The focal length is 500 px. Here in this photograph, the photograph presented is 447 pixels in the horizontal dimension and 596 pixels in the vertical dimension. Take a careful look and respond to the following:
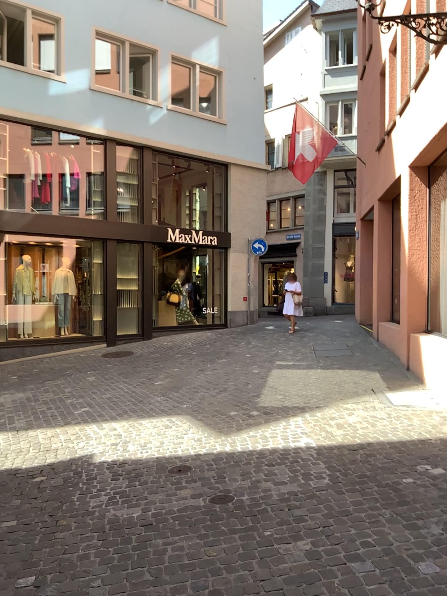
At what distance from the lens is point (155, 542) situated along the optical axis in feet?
9.73

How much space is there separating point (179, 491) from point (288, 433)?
1573mm

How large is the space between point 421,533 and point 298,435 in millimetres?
2050

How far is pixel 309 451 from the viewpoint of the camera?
14.4ft

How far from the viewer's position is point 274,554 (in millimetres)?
2723

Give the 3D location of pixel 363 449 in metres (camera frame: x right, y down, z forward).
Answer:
(1.21, 1.33, 4.32)

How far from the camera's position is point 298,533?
9.66 feet

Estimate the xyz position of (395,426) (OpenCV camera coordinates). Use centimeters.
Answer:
(170, 129, 492)

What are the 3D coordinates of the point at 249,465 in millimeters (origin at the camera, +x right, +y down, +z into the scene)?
(206, 1416, 4152)

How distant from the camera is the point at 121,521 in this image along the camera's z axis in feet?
10.8

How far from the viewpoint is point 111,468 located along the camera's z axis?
14.3 feet

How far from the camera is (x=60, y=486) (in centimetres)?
400

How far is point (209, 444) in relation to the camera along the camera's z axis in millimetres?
4828

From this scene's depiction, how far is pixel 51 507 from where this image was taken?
3602 millimetres
